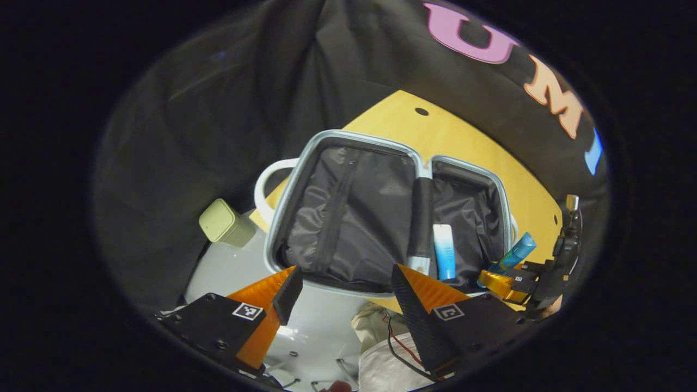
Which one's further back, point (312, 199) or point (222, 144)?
point (222, 144)

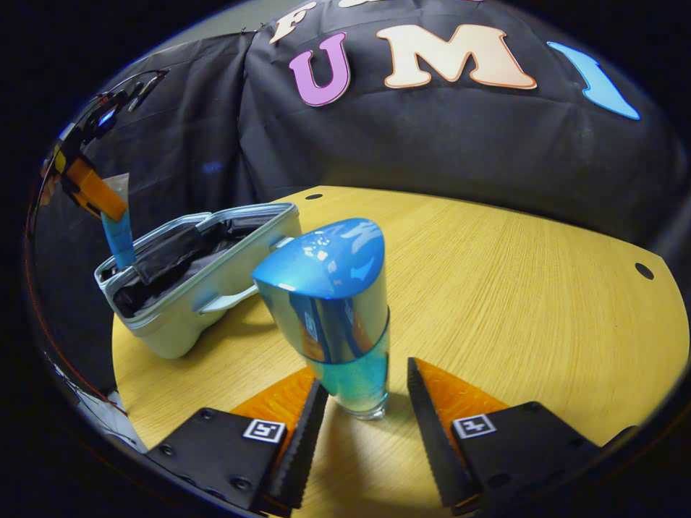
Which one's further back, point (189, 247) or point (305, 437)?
point (189, 247)

